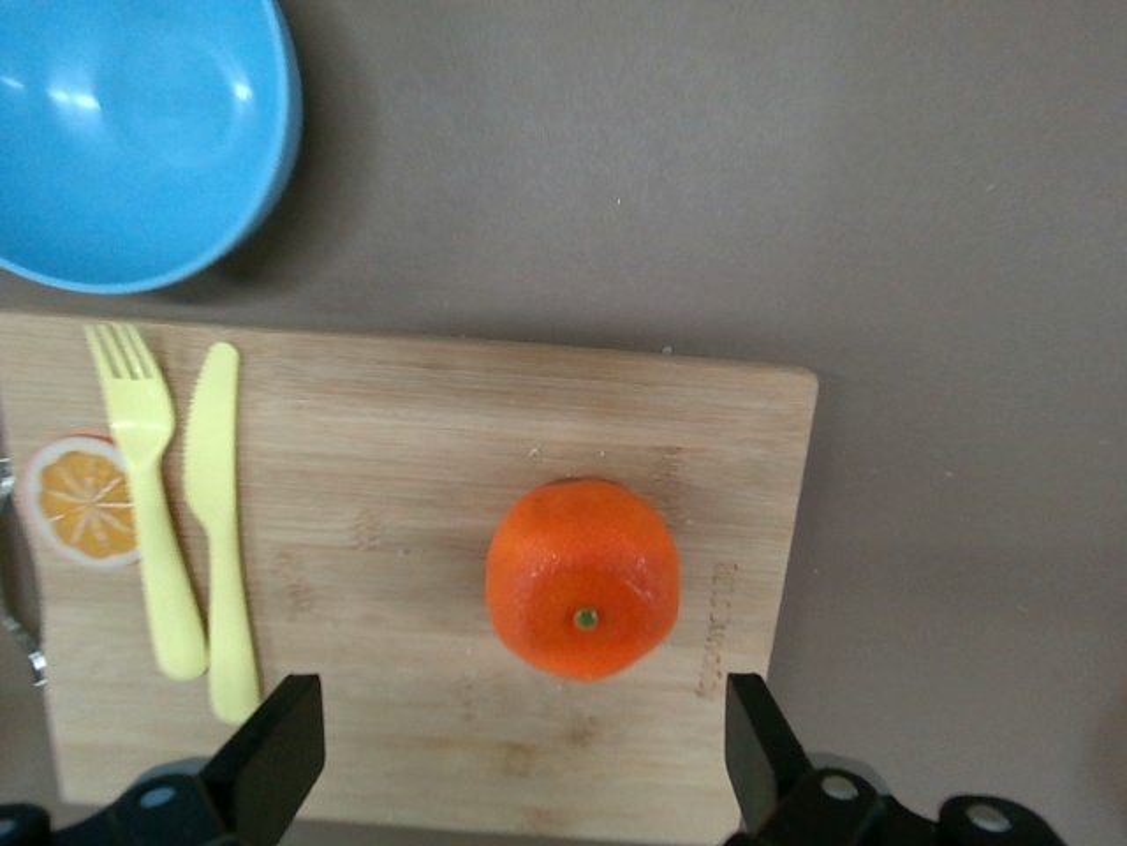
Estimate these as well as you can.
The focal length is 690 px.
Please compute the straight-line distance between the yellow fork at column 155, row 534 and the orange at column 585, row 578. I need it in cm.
Around 18.5 centimetres, point to point.
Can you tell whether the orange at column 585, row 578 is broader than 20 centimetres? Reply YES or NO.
NO
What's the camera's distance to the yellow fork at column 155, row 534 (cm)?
Estimated at 28.3 centimetres.
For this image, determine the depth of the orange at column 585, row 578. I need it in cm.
It's roughly 23.2 centimetres from the lens.
